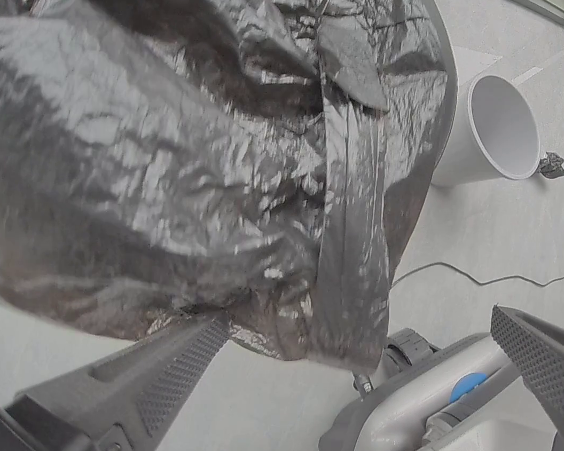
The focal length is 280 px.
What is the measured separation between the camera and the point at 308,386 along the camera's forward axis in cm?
57.6

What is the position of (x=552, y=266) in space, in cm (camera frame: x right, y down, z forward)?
(90.2, 19.0, 66.9)

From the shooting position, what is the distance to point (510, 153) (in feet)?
1.45

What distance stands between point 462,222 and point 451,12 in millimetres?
758

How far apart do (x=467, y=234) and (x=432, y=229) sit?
117mm

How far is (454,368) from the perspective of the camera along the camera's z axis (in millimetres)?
373

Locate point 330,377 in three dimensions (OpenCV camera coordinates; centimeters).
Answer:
(9.1, 33.8, 58.3)

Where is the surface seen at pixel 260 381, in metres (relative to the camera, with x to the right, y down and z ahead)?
(-0.056, 0.324, 0.565)

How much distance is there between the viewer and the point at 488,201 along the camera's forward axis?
0.63 metres

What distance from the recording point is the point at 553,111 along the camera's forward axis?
2.331 feet

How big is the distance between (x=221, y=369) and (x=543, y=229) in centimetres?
102.2

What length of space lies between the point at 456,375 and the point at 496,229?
48.1cm

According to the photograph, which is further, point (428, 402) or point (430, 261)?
point (430, 261)

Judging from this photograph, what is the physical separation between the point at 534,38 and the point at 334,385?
159.0 cm

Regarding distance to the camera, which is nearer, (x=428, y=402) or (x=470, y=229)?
(x=428, y=402)

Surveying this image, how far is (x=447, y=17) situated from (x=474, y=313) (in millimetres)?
965

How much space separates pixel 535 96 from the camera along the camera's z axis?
27.47 inches

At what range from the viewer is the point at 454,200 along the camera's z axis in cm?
61.9

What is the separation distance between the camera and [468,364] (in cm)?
37.1

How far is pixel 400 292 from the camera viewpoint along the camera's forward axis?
0.59 metres
